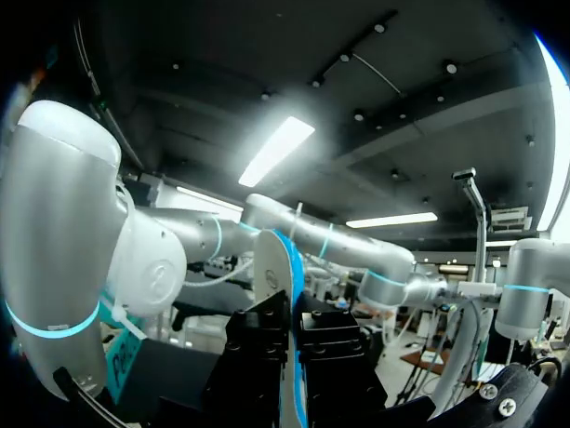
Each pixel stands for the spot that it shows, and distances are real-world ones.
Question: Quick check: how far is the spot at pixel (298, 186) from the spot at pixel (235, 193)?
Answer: About 1.74 metres, straight-line.

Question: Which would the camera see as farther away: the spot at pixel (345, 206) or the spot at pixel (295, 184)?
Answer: Looks like the spot at pixel (345, 206).

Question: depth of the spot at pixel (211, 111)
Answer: It's 2.53 metres away.

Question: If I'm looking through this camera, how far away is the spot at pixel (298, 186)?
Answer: That's 3.89 metres.

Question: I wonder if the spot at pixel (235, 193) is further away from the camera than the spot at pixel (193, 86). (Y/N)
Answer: Y

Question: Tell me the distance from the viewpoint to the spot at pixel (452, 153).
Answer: It's roughly 1.88 metres from the lens.

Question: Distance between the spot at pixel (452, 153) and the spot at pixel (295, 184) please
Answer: Somewhere around 2.85 metres.

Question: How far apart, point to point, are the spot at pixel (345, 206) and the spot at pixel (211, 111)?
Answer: About 3.40 metres, straight-line.

